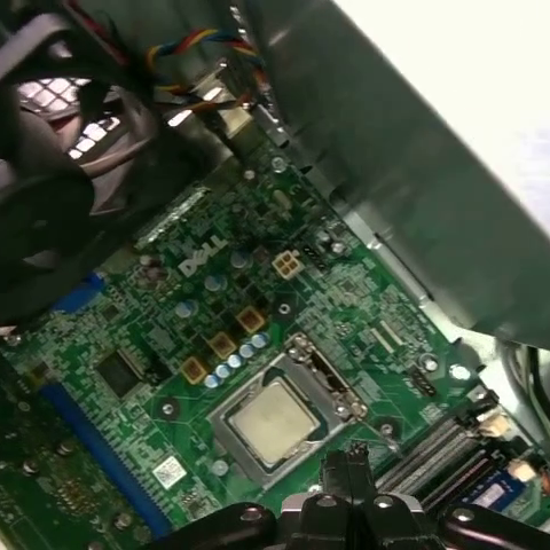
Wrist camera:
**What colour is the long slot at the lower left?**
Blue

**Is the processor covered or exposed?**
Exposed, with no cooler on it

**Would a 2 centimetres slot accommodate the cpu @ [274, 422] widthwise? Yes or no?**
No

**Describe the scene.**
The inside of a Dell computer case is seen from above, with a green circuit board holding a processor, memory slots and various small components. A dark fan is at the upper left and a grey metal case wall runs along the upper right. A black gripper reaches in from the bottom edge.

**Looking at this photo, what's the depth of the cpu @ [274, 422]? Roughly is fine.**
I'd say 21 centimetres.

